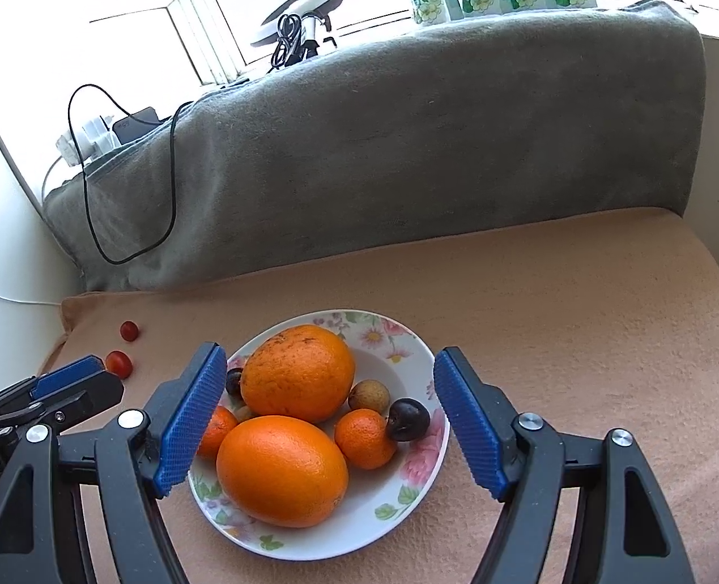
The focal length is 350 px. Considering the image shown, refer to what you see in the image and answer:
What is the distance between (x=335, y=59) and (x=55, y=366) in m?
0.571

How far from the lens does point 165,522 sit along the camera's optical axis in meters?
0.192

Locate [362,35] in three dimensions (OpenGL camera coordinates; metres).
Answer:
(0.025, 0.689, -0.764)

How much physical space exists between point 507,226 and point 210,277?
314mm

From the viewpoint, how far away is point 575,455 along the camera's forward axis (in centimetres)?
6.8

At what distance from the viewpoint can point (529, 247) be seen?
0.274 m

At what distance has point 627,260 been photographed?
0.746ft

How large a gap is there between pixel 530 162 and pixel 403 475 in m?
0.242

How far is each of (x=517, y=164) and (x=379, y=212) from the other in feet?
0.414

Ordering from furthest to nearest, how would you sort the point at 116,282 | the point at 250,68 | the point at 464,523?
the point at 250,68 > the point at 116,282 > the point at 464,523

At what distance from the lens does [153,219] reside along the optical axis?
33.1 centimetres

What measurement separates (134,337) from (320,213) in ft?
0.951

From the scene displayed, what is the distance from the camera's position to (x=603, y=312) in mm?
212

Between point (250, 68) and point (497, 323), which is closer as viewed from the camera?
point (497, 323)

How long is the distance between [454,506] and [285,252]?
267 millimetres

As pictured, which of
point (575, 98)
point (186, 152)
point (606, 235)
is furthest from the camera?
point (186, 152)

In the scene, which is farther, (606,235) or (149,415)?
(606,235)

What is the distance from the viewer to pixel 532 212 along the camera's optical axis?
28.0 cm

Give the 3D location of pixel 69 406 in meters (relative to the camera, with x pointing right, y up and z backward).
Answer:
(-0.131, -0.058, -0.114)

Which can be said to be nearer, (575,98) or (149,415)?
(149,415)

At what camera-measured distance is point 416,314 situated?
273 mm

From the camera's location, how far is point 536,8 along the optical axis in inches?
10.52

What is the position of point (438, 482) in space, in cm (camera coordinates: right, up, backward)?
(4.8, -11.1, -17.8)
